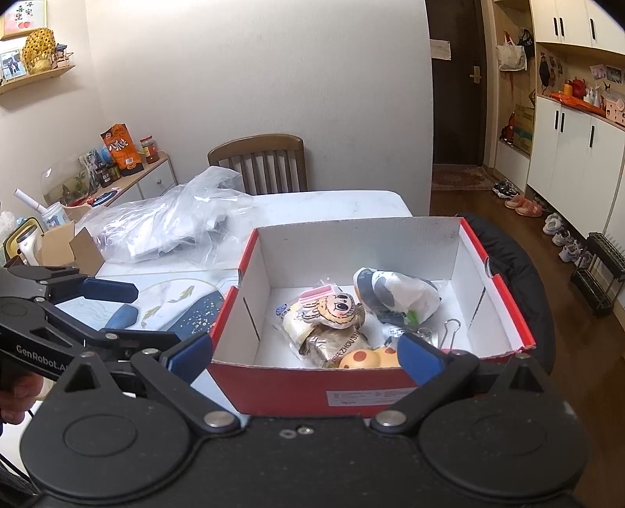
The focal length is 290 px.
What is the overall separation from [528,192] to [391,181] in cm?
166.1

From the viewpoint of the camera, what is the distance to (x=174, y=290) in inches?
18.54

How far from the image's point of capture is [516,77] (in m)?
1.731

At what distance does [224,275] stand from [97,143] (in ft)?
4.253

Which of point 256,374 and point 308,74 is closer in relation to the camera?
point 256,374

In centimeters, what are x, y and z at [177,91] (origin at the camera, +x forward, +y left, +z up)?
(108.7, 60.6, 82.6)

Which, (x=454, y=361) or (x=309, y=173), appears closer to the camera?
(x=454, y=361)

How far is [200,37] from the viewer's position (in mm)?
927

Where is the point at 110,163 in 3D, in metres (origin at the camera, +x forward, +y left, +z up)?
(1.126, 0.958, 0.506)

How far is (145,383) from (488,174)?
126.83 inches

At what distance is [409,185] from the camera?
1.316 metres

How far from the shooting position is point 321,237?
1.241ft

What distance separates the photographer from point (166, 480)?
36mm

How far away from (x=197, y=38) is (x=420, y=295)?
136.7cm

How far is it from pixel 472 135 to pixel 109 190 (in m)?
3.114

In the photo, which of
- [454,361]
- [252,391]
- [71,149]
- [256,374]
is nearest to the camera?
[454,361]

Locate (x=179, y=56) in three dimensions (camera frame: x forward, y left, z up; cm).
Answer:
(97.7, 58.2, 96.4)

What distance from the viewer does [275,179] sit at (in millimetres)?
1328

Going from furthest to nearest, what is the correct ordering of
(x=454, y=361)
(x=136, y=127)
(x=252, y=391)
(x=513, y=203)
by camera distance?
(x=513, y=203) → (x=136, y=127) → (x=252, y=391) → (x=454, y=361)

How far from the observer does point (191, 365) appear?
0.341 feet

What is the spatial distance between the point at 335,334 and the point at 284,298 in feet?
0.444

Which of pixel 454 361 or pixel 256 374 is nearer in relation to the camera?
pixel 454 361

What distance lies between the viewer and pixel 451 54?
1955mm
